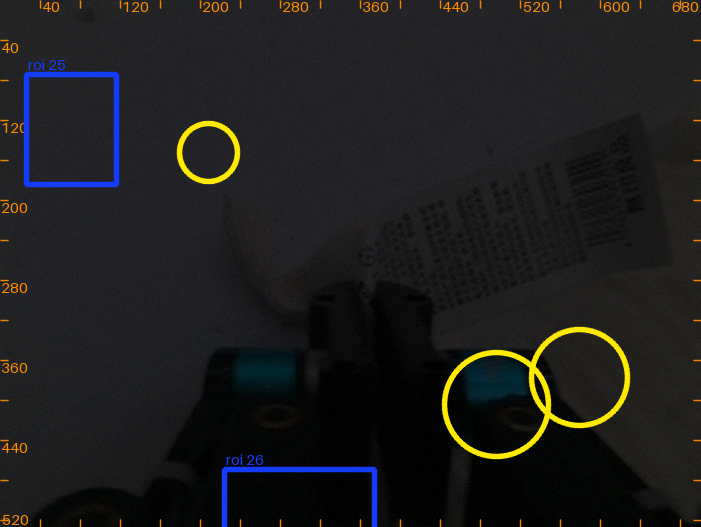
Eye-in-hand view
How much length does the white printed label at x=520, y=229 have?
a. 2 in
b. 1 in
a.
